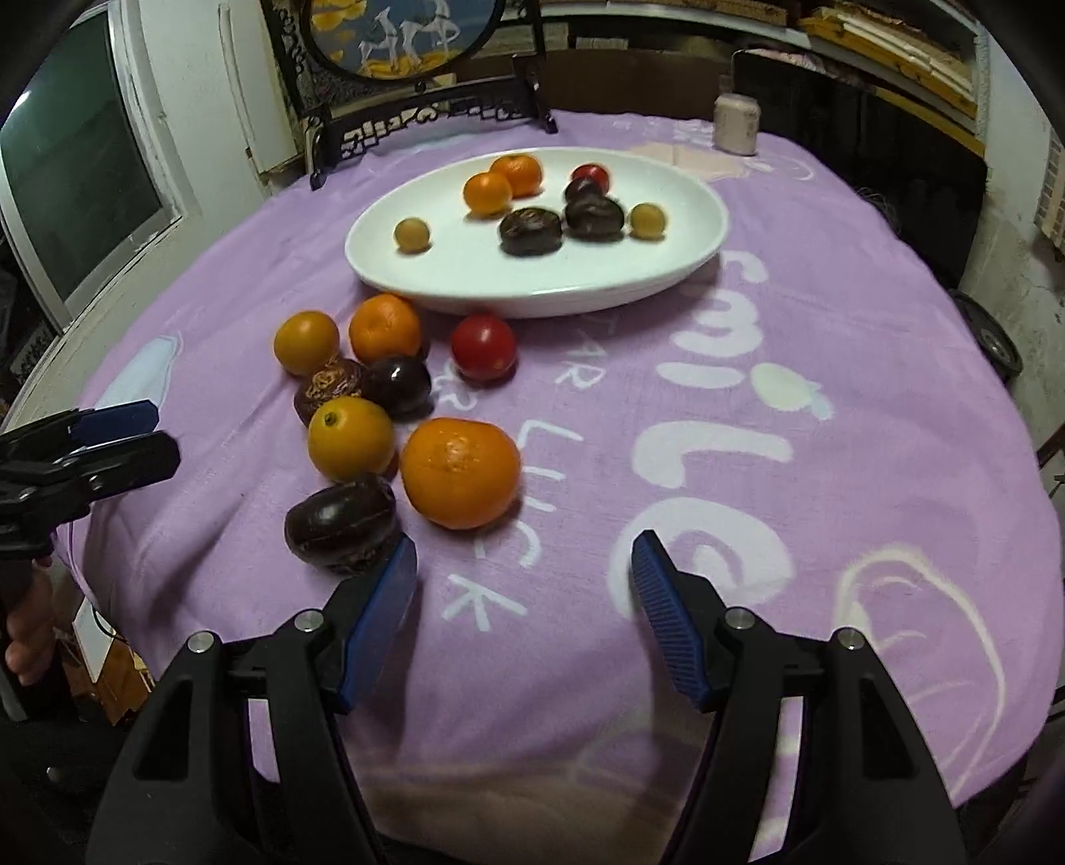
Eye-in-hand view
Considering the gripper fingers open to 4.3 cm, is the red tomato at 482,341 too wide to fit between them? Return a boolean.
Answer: False
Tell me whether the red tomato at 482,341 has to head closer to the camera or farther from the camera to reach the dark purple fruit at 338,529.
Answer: closer
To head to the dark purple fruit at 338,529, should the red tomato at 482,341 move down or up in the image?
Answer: down
